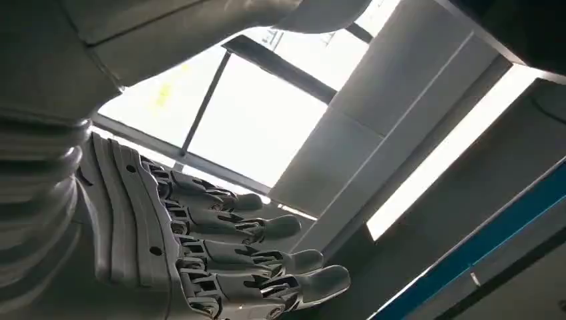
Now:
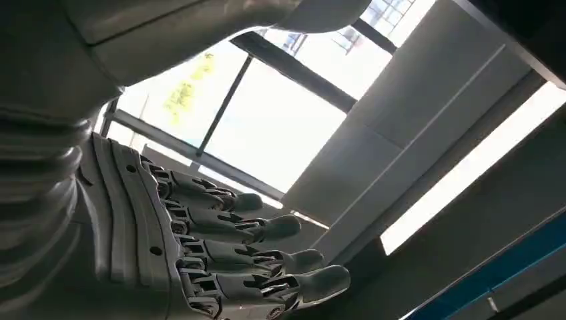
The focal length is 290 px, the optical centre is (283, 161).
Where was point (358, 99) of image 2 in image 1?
[338, 90]
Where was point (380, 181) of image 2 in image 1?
[364, 169]
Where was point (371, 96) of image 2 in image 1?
[350, 86]
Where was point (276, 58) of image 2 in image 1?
[255, 53]
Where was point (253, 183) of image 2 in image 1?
[240, 179]
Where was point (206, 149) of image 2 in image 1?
[189, 149]
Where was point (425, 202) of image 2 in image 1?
[407, 187]
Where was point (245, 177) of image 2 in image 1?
[232, 175]
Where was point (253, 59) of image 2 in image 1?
[232, 55]
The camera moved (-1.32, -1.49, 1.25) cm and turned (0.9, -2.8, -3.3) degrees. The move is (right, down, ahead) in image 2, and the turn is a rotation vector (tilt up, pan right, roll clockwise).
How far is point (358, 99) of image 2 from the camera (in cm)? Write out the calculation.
Match in image 1: (338, 90)
Lens distortion: small
Corrected for the turn = (338, 90) rotated by (-0.9, 2.8, 3.3) degrees = (357, 98)
Shift in x = 357 - 358 = -1 px, too small to triangulate
Depth ≈ 324.9 cm
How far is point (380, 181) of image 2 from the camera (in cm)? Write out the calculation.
Match in image 1: (364, 169)
Lens distortion: small
Corrected for the turn = (364, 169) rotated by (-0.9, 2.8, 3.3) degrees = (379, 179)
Shift in y = 179 - 181 = -2 px, too small to triangulate
Depth ≈ 361.9 cm
